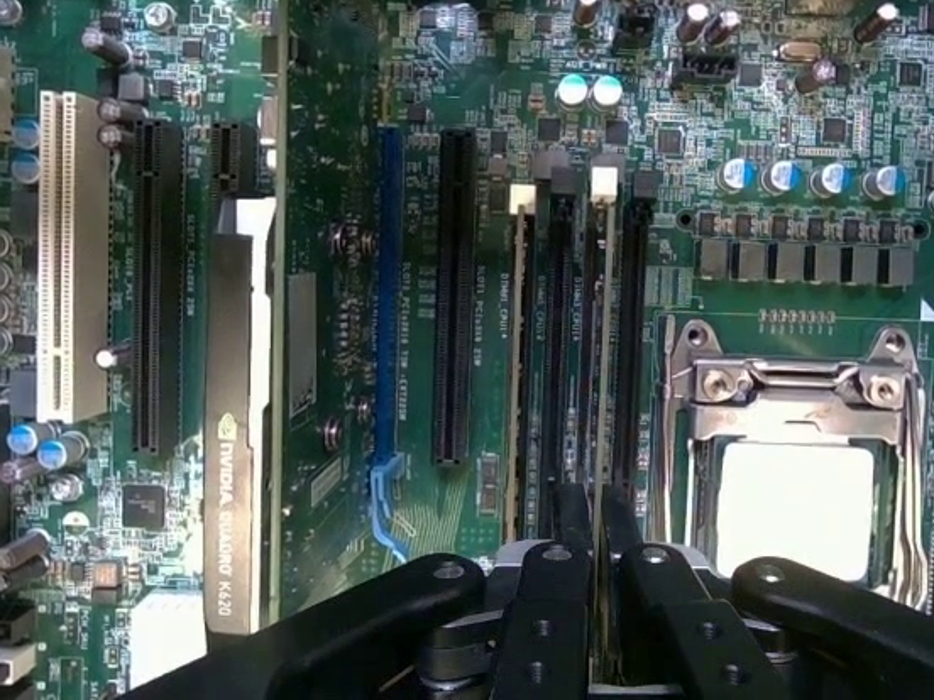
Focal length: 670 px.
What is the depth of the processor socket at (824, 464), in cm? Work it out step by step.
Actual size ≈ 6.7 cm
Endpoints: (689, 459), (924, 468)
Size in pixels = √((924 − 689)² + (468 − 459)²) = 235 px
Depth = focal length × actual size / size in pixels = 670 × 6.7 / 235 = 19.1 cm
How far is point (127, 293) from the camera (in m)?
0.185
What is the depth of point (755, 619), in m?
0.099
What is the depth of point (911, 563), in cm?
18.7
